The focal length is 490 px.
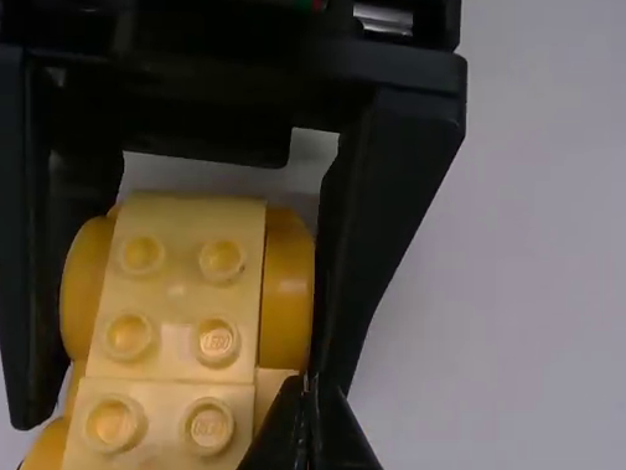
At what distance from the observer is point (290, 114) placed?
0.378 ft

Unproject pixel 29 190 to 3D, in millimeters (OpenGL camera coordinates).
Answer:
(-54, 9, -91)

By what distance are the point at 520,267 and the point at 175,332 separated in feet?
0.378

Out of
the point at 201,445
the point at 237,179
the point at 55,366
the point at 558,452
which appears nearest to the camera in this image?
the point at 201,445

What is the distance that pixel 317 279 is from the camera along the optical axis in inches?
4.30

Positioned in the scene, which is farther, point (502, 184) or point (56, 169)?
point (502, 184)

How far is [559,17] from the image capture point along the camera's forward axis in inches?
9.14

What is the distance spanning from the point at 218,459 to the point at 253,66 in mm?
72

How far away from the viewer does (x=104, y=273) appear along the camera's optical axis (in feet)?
0.321

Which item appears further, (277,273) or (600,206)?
(600,206)

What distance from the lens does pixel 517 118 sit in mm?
195

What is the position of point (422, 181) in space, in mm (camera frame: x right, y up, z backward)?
(21, 10, -95)

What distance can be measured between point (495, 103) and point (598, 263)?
0.077m

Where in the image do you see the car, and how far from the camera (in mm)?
(179, 298), 96 mm

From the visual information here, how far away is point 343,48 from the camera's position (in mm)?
92

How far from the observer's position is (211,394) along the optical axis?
0.293 ft

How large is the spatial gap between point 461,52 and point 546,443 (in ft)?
0.527

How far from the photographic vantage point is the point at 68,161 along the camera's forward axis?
0.341ft
